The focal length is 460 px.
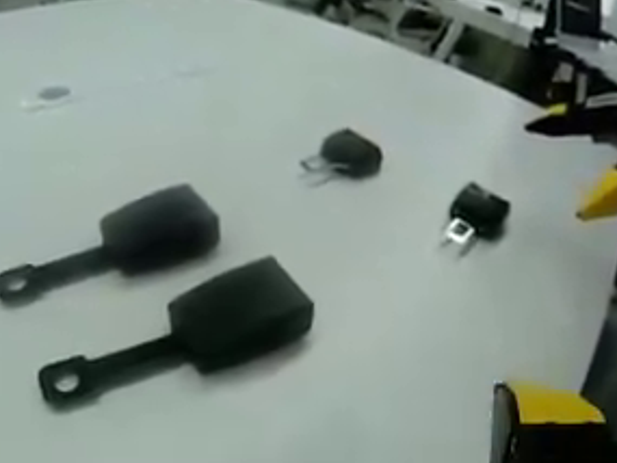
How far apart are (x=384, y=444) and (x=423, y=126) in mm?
444

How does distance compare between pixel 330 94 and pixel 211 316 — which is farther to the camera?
pixel 330 94

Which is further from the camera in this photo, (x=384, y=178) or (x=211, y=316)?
(x=384, y=178)

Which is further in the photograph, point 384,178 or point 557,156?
point 557,156

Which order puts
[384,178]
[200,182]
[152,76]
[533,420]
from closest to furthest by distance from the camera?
[533,420]
[200,182]
[384,178]
[152,76]

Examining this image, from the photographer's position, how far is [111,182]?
0.37 metres

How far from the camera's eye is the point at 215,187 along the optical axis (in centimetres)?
39.0

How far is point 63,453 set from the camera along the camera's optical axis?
0.609ft

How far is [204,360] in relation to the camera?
24.0 centimetres

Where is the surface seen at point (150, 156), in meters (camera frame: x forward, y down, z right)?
(0.411, -0.069, -0.148)

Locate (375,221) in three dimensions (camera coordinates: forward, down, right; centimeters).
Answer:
(39.3, -0.7, 5.8)

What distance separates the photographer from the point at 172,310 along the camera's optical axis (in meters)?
0.25

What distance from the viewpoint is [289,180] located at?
0.42 m

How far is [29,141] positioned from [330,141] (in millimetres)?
306

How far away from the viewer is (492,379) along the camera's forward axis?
0.28 metres

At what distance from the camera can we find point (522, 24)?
203.6 cm

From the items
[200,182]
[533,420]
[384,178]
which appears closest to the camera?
[533,420]

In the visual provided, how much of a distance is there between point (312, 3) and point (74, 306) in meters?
4.88

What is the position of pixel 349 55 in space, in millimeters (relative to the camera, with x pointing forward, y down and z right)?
(802, -319, 83)

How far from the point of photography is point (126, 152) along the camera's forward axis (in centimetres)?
40.9

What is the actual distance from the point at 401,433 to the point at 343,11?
4.63 meters

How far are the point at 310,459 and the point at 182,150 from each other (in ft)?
1.03

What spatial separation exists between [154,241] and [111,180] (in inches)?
4.75
